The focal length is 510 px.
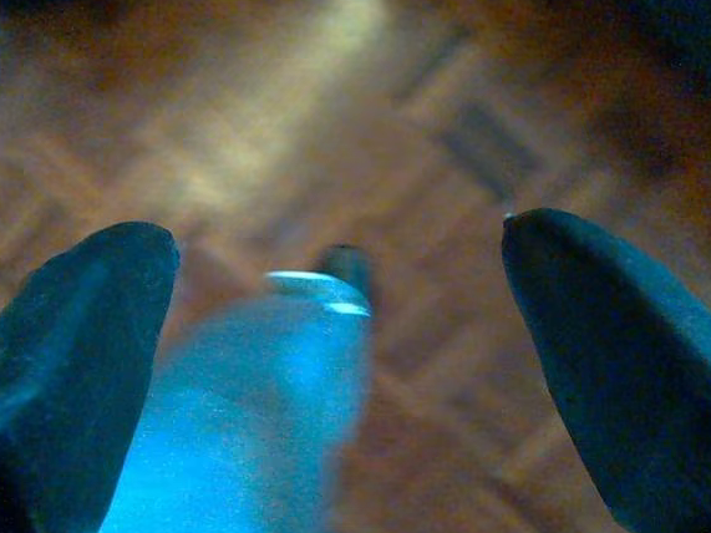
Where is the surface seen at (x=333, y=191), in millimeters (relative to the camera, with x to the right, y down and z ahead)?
(-28, -92, 610)

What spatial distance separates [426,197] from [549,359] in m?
0.542

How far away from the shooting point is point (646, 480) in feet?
0.216

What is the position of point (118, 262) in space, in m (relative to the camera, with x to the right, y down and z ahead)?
(-0.036, -0.001, 0.075)

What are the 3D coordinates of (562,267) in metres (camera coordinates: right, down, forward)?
(0.033, 0.000, 0.081)

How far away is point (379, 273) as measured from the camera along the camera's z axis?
62.9 centimetres

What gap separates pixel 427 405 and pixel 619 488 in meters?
0.600

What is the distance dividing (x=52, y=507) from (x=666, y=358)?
0.253ft

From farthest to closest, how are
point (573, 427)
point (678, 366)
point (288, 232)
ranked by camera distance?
point (288, 232), point (573, 427), point (678, 366)

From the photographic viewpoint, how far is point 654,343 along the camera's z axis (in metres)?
0.064

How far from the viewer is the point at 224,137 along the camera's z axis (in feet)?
1.969

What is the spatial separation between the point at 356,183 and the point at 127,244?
54.0 cm

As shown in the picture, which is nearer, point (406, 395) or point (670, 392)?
point (670, 392)

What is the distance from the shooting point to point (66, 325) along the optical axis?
0.199 ft

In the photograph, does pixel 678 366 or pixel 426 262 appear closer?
pixel 678 366

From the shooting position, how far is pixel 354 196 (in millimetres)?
611

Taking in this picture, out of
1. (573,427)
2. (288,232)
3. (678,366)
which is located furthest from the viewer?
(288,232)

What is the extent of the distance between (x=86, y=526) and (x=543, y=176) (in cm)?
64.6

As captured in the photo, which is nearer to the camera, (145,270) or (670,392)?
(670,392)

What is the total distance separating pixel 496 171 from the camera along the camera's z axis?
0.627 meters

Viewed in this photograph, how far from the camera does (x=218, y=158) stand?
601 millimetres

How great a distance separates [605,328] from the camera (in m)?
0.071

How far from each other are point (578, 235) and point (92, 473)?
0.080 m
